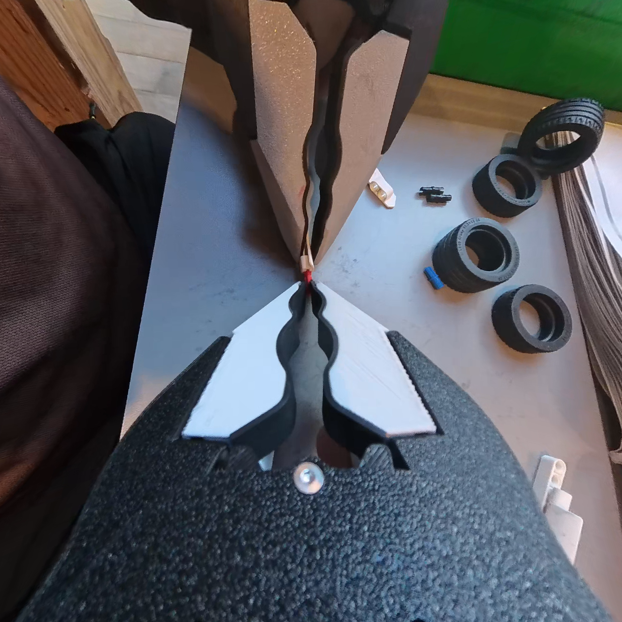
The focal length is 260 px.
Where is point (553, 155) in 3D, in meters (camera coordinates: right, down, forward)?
(0.182, -0.117, 0.196)

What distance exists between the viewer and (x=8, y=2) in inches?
16.99

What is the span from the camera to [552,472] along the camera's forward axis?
0.473ft

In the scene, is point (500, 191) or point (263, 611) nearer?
point (263, 611)

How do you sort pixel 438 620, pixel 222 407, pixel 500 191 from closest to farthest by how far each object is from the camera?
pixel 438 620
pixel 222 407
pixel 500 191

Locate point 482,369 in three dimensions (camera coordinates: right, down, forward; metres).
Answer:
(0.106, 0.036, 0.161)

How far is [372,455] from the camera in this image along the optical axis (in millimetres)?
59

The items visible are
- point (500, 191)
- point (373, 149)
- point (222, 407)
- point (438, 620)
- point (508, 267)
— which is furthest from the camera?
point (500, 191)

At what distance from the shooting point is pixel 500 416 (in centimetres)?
15.6

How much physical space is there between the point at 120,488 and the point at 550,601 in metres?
0.076

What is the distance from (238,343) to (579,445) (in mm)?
212

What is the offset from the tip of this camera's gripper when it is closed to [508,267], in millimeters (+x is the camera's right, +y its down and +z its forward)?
(117, -12, 1)

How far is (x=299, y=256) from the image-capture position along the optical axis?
5.87 inches

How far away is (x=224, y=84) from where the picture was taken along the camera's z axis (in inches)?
7.09

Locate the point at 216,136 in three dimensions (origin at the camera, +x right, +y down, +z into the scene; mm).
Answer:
(-62, -114, 171)

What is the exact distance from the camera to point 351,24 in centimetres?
11.0

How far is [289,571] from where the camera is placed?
1.59 inches

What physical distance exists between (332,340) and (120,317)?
17.9cm

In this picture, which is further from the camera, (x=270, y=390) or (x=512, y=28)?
(x=512, y=28)

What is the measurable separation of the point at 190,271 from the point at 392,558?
0.486 feet

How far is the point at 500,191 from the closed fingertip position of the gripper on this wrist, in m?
0.147

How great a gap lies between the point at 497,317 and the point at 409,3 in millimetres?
161

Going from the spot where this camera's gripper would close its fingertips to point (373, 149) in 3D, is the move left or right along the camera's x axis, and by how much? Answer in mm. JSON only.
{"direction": "right", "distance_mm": 30}

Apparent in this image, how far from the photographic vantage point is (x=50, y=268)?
5.70 inches

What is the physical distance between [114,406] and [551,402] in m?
0.310

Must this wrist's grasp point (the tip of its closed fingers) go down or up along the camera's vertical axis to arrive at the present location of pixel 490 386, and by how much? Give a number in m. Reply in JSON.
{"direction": "down", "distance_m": 0.060}

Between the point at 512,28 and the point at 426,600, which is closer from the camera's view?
the point at 426,600
